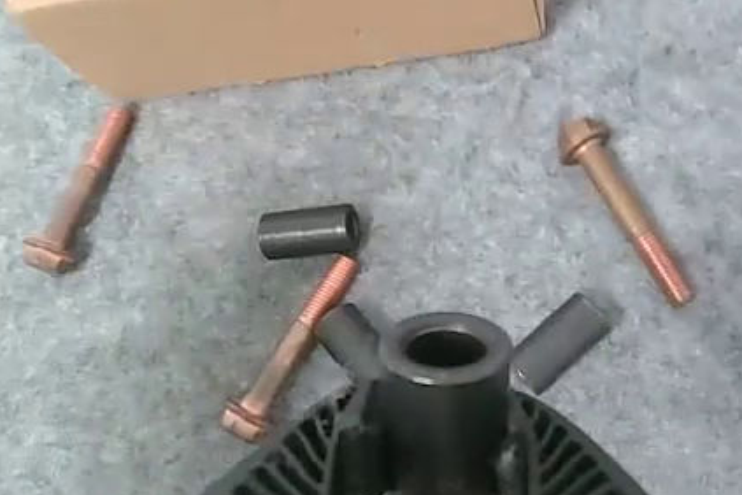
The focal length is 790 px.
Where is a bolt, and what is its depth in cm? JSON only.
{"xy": [583, 137], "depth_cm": 28.0}
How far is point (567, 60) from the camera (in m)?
0.308
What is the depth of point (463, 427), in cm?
11.8
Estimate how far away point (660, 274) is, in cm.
27.0
